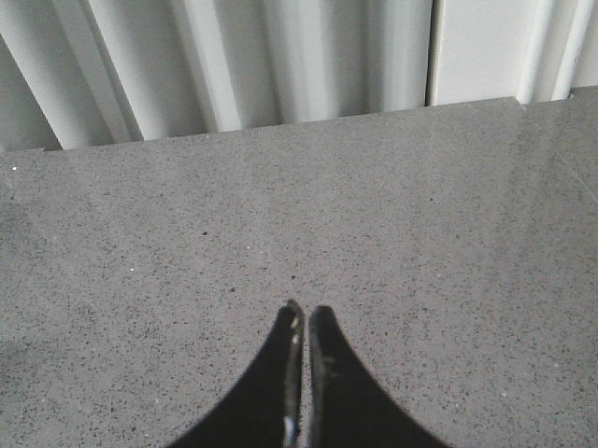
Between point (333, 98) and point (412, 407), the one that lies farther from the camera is point (333, 98).
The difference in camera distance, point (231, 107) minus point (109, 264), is 15.6 cm.
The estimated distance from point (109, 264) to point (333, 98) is 36.5 cm.
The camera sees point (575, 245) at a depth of 43.8 cm.
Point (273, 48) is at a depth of 61.3 cm.
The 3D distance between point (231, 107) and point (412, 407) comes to 46.3 cm.
